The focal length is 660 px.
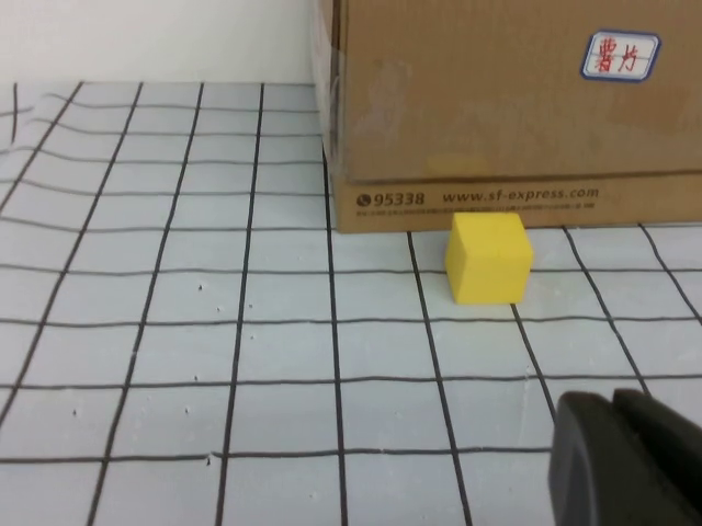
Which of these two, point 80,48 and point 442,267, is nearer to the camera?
point 442,267

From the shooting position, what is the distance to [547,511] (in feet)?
0.909

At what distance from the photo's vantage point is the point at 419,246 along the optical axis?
41.5cm

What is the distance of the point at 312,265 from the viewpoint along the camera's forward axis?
0.396 m

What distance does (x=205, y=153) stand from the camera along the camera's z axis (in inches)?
19.48

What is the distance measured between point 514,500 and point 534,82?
21.2cm

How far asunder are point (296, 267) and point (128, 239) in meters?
0.107

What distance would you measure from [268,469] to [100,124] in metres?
0.350

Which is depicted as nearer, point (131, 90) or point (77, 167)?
point (77, 167)

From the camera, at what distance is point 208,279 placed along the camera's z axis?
0.383 m

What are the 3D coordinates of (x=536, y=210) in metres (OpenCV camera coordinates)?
(0.120, -0.040, 0.422)

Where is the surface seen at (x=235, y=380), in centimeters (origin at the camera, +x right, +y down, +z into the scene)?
(-5.5, 5.3, 32.4)

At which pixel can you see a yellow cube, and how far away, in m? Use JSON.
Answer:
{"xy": [490, 258], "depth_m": 0.350}

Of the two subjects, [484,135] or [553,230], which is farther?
[553,230]

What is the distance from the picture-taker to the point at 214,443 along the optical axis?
29.6 centimetres

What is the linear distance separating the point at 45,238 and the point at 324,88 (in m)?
0.193

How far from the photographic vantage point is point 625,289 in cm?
39.0

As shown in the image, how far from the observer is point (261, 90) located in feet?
1.923
